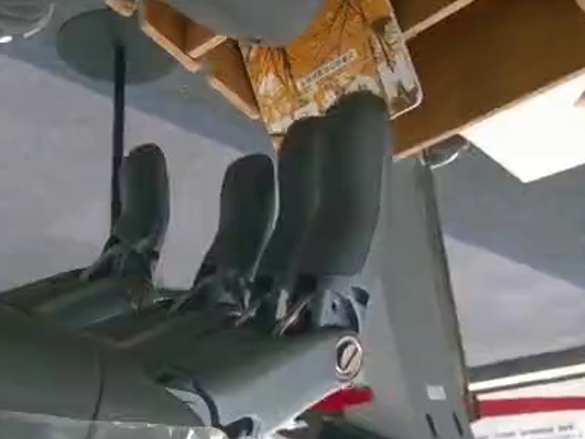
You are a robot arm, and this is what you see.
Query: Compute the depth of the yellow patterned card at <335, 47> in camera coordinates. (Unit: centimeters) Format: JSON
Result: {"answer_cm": 19.6}
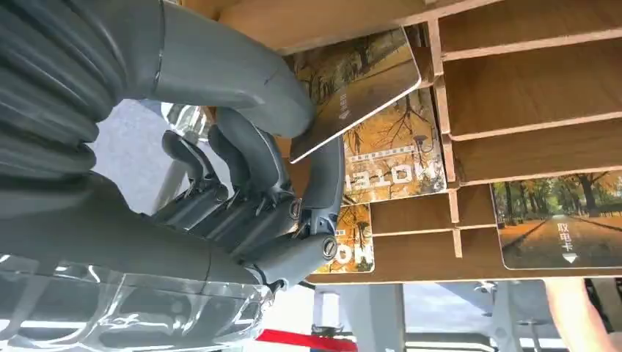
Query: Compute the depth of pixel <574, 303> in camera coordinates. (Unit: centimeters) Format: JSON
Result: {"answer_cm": 50.6}
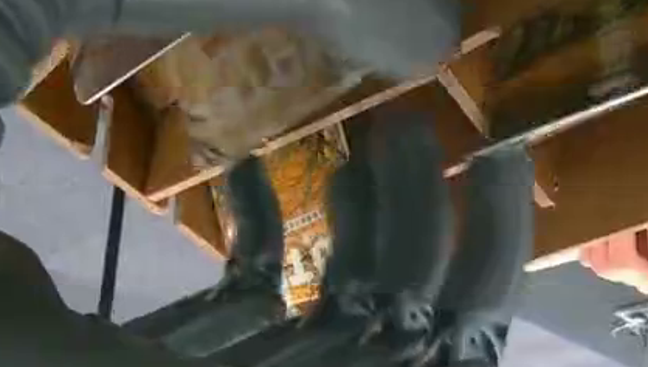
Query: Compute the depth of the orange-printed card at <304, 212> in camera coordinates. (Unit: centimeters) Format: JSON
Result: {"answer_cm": 20.8}
